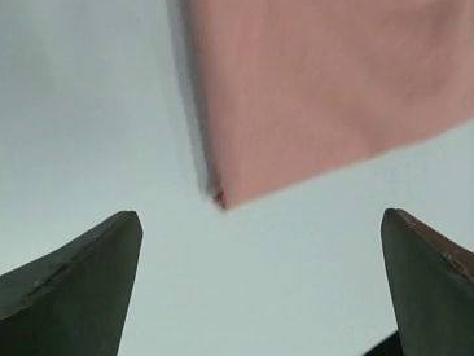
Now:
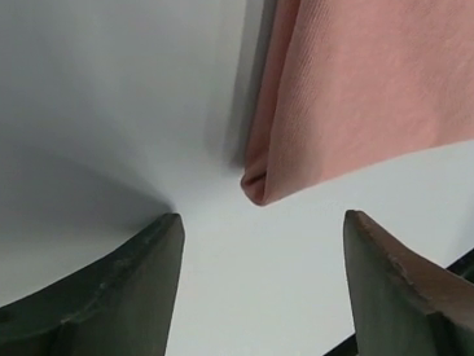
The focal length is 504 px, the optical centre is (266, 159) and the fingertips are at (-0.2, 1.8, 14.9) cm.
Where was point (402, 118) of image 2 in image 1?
[325, 138]
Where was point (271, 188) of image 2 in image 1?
[229, 199]
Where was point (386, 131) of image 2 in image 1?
[315, 149]
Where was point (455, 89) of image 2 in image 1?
[358, 112]
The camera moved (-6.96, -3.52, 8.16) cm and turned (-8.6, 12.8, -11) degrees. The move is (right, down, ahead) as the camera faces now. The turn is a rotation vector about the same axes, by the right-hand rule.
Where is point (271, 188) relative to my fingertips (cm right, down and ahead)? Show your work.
Same point in image 1: (229, 199)
Lens distortion: small
Corrected for the turn = (229, 199) rotated by (8.6, -12.8, 11) degrees = (112, 104)
Shift in x = 112 − 271 = -159 px
Pixels from centre = 112 − 266 = -154 px
Depth = (focal length × move right − pixels from centre × move ahead) ÷ shift = (504 × (-6.96) − (-154) × 8.16) ÷ (-159) = (-3507.84 − (-1256.64)) ÷ (-159) = -2251.2 ÷ (-159) = 14.2 cm
Right of the camera = (x − centre x) × depth ÷ focal length = (271 − 266) × 14.2 ÷ 504 = 0.1 cm
Down from the camera = (y − centre y) × depth ÷ focal length = (188 − 159) × 14.2 ÷ 504 = 0.8 cm
Offset = (right, down, depth) − fingertips = (0.1, 0.8, 14.2) − (-0.2, 1.8, 14.9) = (0.3, -1.0, -0.7) cm
Between the fingers? maybe
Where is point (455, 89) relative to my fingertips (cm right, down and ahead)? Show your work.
Same point in image 1: (358, 112)
Lens distortion: small
Corrected for the turn = (358, 112) rotated by (8.6, -12.8, 11) degrees = (260, 44)
Shift in x = 260 − 455 = -195 px
Pixels from centre = 260 − 266 = -6 px
Depth = (focal length × move right − pixels from centre × move ahead) ÷ shift = (504 × (-6.96) − (-6) × 8.16) ÷ (-195) = (-3507.84 − (-48.96)) ÷ (-195) = -3458.88 ÷ (-195) = 17.7 cm
Right of the camera = (x − centre x) × depth ÷ focal length = (455 − 266) × 17.7 ÷ 504 = 6.6 cm
Down from the camera = (y − centre y) × depth ÷ focal length = (89 − 159) × 17.7 ÷ 504 = -2.5 cm
Offset = (right, down, depth) − fingertips = (6.6, -2.5, 17.7) − (-0.2, 1.8, 14.9) = (6.8, -4.3, 2.8) cm
Between the fingers? no
